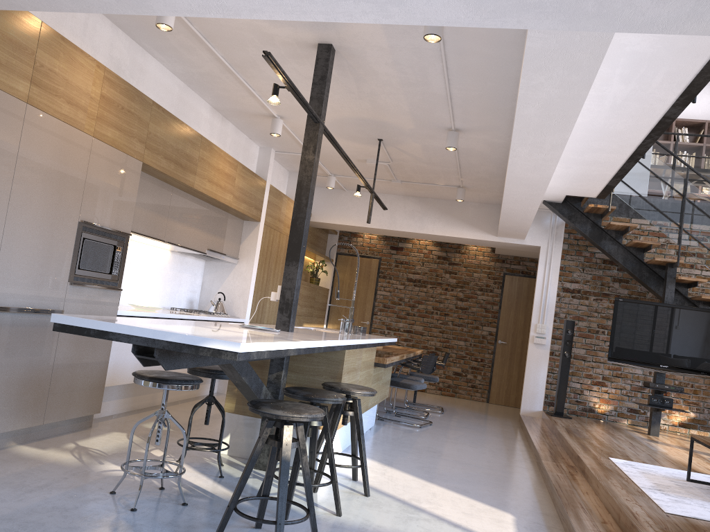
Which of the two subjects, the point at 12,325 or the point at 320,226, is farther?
the point at 320,226

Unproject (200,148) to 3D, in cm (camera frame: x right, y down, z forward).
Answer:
(-138, -113, 546)

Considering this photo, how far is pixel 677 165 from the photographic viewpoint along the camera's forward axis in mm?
8097

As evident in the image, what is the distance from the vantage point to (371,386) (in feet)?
17.5

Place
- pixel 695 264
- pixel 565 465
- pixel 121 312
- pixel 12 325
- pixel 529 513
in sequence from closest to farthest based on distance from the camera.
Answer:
1. pixel 12 325
2. pixel 529 513
3. pixel 121 312
4. pixel 565 465
5. pixel 695 264

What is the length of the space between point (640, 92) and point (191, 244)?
4.05 meters

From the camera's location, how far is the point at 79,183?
3.96 meters

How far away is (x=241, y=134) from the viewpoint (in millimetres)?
6625

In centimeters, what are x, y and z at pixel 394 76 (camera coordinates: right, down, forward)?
(30, -147, 455)

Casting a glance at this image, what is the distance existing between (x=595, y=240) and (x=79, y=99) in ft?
20.1

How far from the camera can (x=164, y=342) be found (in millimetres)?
2366

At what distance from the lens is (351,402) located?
151 inches

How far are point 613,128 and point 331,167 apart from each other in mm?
3607

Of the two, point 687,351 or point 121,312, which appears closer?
point 121,312

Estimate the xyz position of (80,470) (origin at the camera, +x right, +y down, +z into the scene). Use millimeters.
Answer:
(-1535, 1091, 3433)

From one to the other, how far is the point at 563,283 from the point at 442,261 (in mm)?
2507

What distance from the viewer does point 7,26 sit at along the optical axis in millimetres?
3251

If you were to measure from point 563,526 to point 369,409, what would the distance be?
2502 mm

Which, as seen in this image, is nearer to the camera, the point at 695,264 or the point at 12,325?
the point at 12,325

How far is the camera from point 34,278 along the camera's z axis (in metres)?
3.67

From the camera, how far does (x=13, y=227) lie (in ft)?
11.4

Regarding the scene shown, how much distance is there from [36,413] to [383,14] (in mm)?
3153

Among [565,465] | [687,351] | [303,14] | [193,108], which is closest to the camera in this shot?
[303,14]
